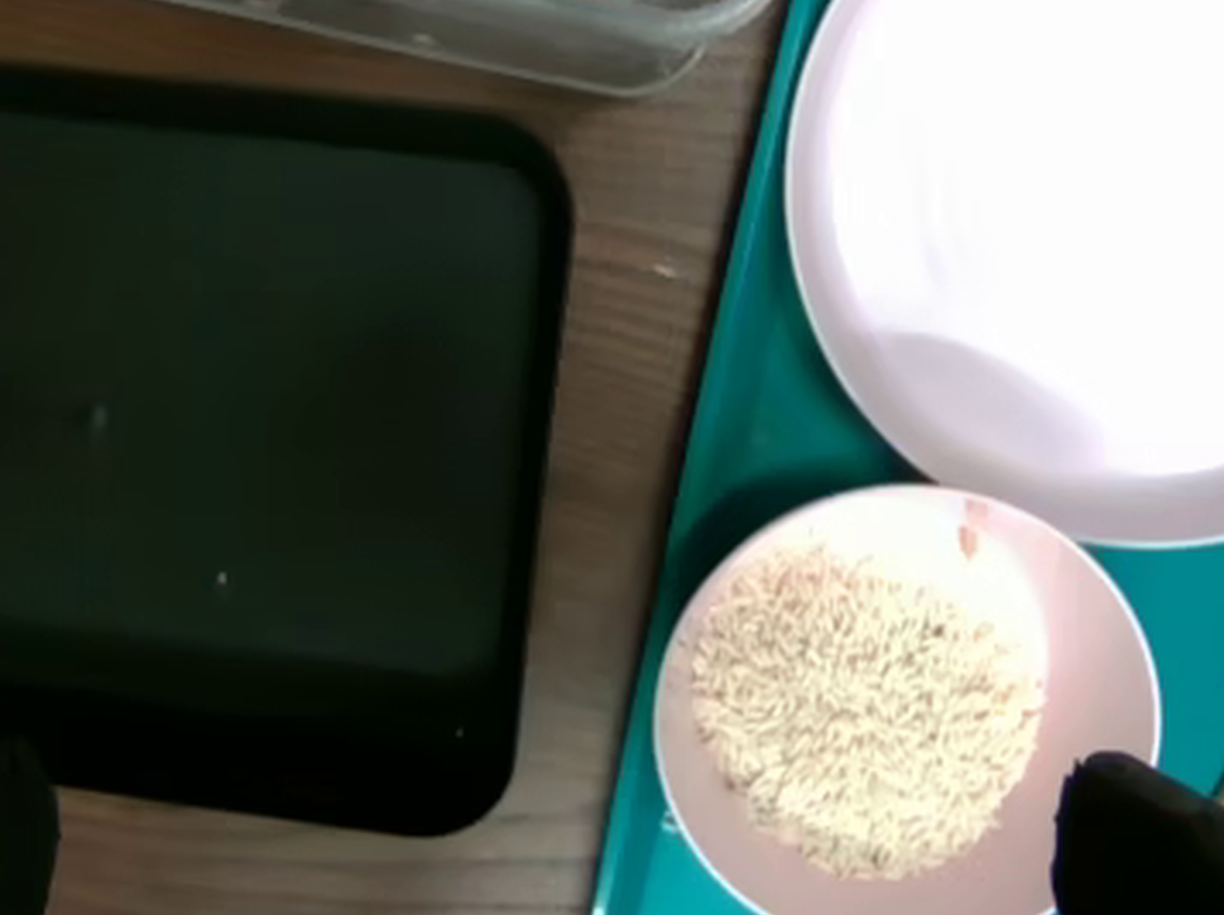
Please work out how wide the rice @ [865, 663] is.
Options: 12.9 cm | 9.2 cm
9.2 cm

